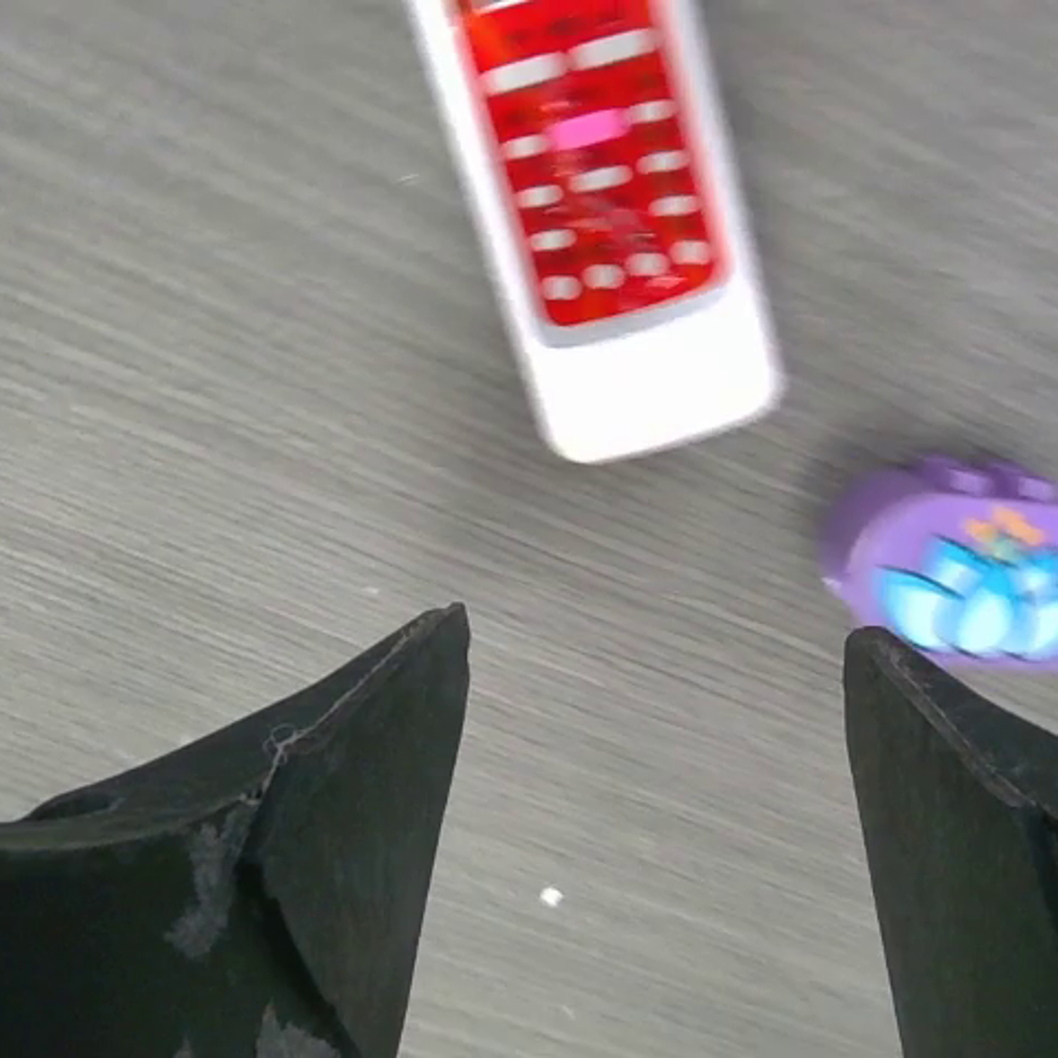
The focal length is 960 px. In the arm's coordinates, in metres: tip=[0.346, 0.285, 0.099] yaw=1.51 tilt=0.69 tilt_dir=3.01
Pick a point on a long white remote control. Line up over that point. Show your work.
Long white remote control: at (571, 78)
Spot straight below the gripper: (637, 532)
Error right in the image ≈ -0.014 m
Error up in the image ≈ 0.098 m
Image right, in the arm's axes = (cos(yaw), sin(yaw)) = (cos(1.51), sin(1.51)) = (0.061, 0.998)
Image up, in the arm's axes = (-sin(yaw), cos(yaw)) = (-0.998, 0.061)
Move = error right * image right + error up * image up = -0.014 * (0.061, 0.998) + 0.098 * (-0.998, 0.061) = (-0.099, -0.008) m
Goal = tip + move = (0.346, 0.285) + (-0.099, -0.008) = (0.247, 0.277) m
Length of the move = sqrt((-0.099)^2 + (-0.008)^2) = 0.099 m
Already lined up (within 0.02 m)? 0.099 >= 0.02, so no
